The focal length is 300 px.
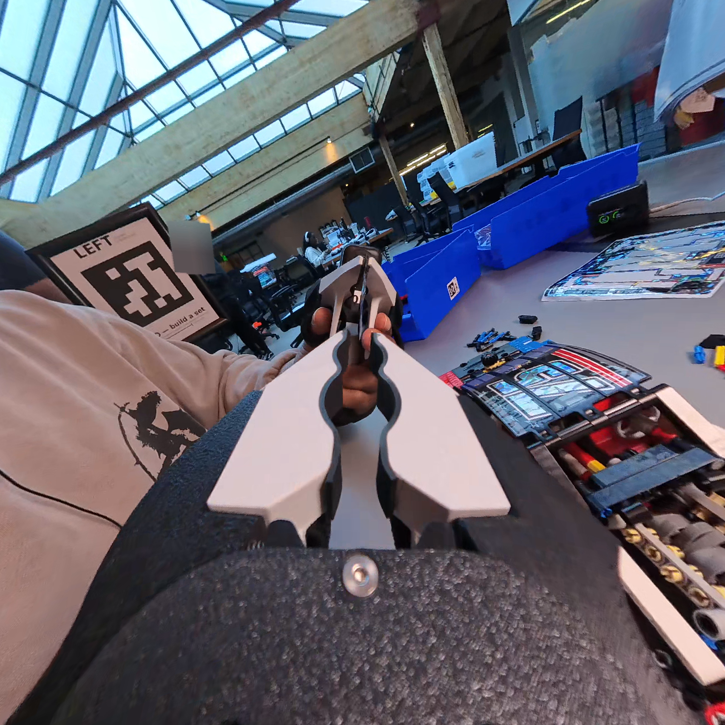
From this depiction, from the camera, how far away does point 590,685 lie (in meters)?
0.04

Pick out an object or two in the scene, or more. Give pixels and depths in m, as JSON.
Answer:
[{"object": "grey table", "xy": [588, 313], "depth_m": 0.345}, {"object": "sticker sheet", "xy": [643, 267], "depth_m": 0.367}]

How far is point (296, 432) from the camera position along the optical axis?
81 mm

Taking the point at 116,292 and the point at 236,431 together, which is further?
the point at 116,292

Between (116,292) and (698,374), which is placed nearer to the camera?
(698,374)

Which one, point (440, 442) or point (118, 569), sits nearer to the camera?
point (118, 569)

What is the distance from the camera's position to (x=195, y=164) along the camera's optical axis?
471.0cm

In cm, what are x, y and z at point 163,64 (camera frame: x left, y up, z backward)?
(317.7, 475.8, -486.1)

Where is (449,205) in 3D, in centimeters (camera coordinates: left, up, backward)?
(-99.8, 180.2, -350.2)

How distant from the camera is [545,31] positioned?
4264 mm

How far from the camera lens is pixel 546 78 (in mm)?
4575

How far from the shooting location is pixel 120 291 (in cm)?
67.2

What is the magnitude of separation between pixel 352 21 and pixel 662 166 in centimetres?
444.0

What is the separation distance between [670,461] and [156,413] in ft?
1.28

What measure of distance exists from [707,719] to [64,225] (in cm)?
693.6

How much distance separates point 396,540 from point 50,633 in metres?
0.20

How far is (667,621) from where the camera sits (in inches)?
3.96

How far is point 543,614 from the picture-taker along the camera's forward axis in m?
0.04
